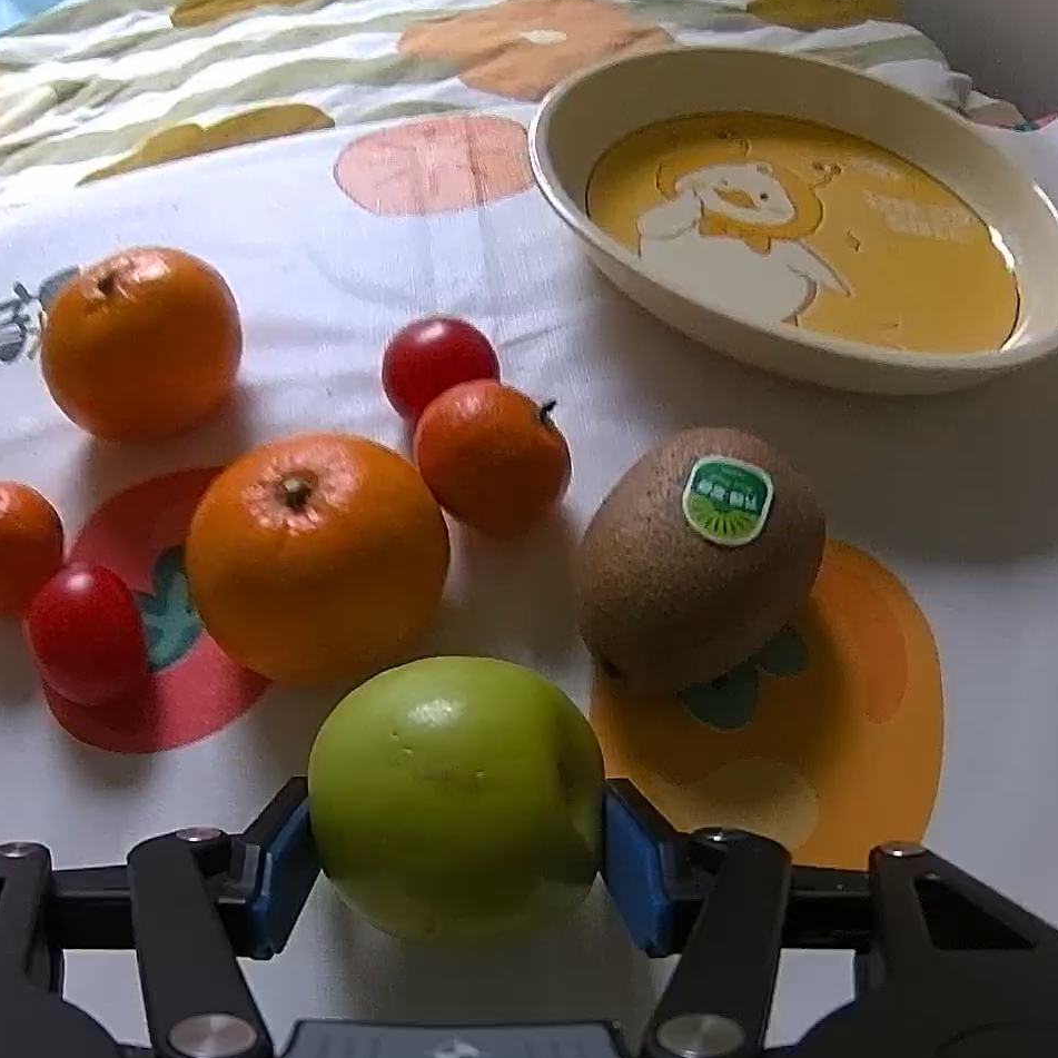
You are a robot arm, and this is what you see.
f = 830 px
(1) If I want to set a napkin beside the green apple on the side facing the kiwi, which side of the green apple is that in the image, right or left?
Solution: right
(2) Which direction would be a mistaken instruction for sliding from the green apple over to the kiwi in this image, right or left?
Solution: left
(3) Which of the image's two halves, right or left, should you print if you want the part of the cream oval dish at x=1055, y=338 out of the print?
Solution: left
